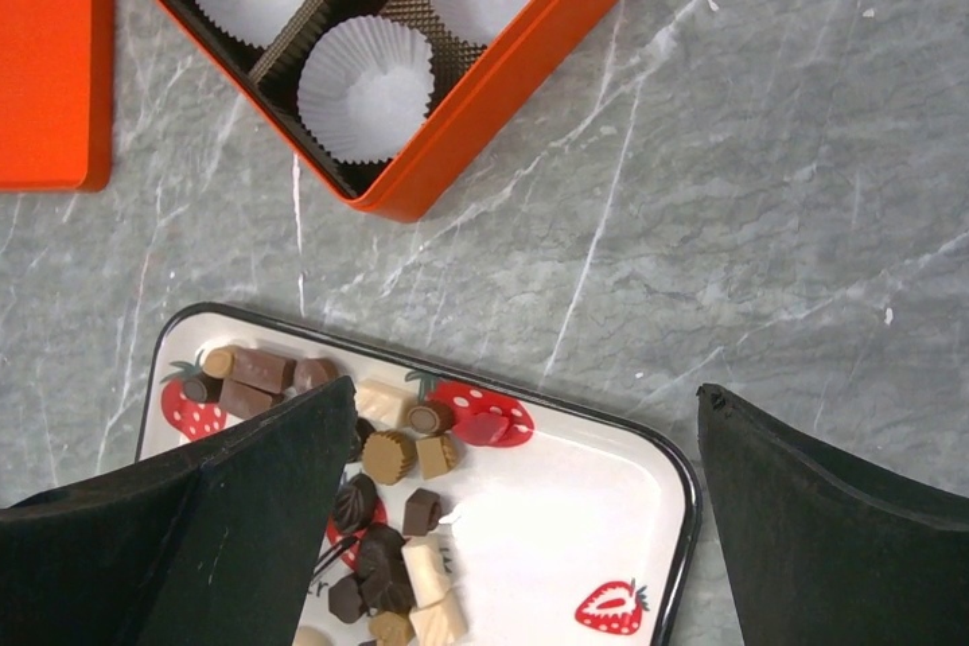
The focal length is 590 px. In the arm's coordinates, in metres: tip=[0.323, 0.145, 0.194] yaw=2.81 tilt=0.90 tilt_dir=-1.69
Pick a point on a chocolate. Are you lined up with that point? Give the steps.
Chocolate: at (261, 369)
Going straight down, the gripper lands at: (619, 355)
Offset right in the image ≈ -0.217 m
Offset up in the image ≈ -0.011 m
Image right, in the arm's axes = (cos(yaw), sin(yaw)) = (cos(2.81), sin(2.81)) = (-0.946, 0.326)
Image up, in the arm's axes = (-sin(yaw), cos(yaw)) = (-0.326, -0.946)
Move = offset right · image right + offset up · image up = -0.217 · (-0.946, 0.326) + (-0.011) · (-0.326, -0.946) = (0.209, -0.060) m
New position = tip + move = (0.323, 0.145) + (0.209, -0.060) = (0.532, 0.085) m
Length of the move = √(0.209² + (-0.060)²) = 0.217 m
Lined up (within 0.02 m)? 0.217 ≥ 0.02, so no
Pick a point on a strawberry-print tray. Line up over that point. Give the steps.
Strawberry-print tray: at (567, 530)
Going straight down, the gripper lands at: (619, 355)
Offset right in the image ≈ -0.029 m
Offset up in the image ≈ -0.100 m
Image right, in the arm's axes = (cos(yaw), sin(yaw)) = (cos(2.81), sin(2.81)) = (-0.946, 0.326)
Image up, in the arm's axes = (-sin(yaw), cos(yaw)) = (-0.326, -0.946)
Move = offset right · image right + offset up · image up = -0.029 · (-0.946, 0.326) + (-0.100) · (-0.326, -0.946) = (0.060, 0.085) m
New position = tip + move = (0.323, 0.145) + (0.060, 0.085) = (0.383, 0.230) m
Length of the move = √(0.060² + 0.085²) = 0.104 m
Lined up already (within 0.02 m)? 0.104 ≥ 0.02, so no
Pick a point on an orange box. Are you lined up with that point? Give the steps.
Orange box: at (547, 30)
Going straight down, the gripper lands at: (619, 355)
Offset right in the image ≈ -0.030 m
Offset up in the image ≈ 0.165 m
Image right, in the arm's axes = (cos(yaw), sin(yaw)) = (cos(2.81), sin(2.81)) = (-0.946, 0.326)
Image up, in the arm's axes = (-sin(yaw), cos(yaw)) = (-0.326, -0.946)
Move = offset right · image right + offset up · image up = -0.030 · (-0.946, 0.326) + 0.165 · (-0.326, -0.946) = (-0.025, -0.166) m
New position = tip + move = (0.323, 0.145) + (-0.025, -0.166) = (0.298, -0.021) m
Length of the move = √((-0.025)² + (-0.166)²) = 0.168 m
Lined up (within 0.02 m)? 0.168 ≥ 0.02, so no
